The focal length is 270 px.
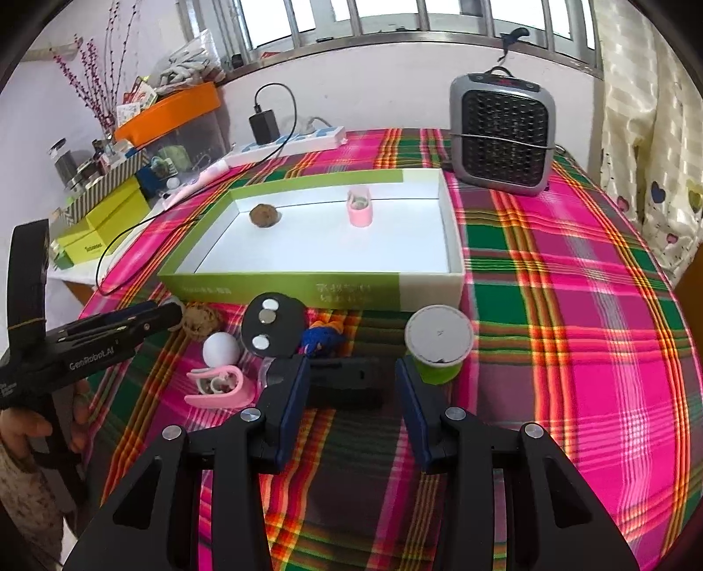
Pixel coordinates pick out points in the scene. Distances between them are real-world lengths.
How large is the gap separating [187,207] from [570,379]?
0.518 m

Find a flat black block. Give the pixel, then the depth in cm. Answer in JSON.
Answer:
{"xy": [347, 381], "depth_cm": 12.9}

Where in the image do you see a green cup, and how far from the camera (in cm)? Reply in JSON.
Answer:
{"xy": [436, 347], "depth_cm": 12.0}

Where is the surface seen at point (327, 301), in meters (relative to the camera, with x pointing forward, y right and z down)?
(0.177, -0.014, 0.005)

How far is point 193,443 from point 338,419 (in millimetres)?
84

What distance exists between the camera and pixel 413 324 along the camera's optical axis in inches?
5.07

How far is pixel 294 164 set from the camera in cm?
39.8

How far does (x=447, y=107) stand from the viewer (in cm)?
44.0

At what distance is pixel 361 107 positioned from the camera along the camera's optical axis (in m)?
0.490

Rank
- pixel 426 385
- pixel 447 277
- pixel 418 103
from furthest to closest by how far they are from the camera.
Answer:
pixel 418 103 → pixel 447 277 → pixel 426 385

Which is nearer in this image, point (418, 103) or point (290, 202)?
point (290, 202)

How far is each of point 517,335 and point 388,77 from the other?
0.553 metres

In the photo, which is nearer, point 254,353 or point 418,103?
point 254,353

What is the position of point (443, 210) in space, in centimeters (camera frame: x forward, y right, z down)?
(22.3, 8.4, -7.5)

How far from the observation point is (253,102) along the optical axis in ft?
1.683

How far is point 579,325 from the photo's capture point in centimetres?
13.7

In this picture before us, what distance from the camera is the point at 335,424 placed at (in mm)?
132

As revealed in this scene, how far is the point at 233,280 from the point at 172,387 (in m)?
0.094

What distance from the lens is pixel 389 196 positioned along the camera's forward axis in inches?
10.27
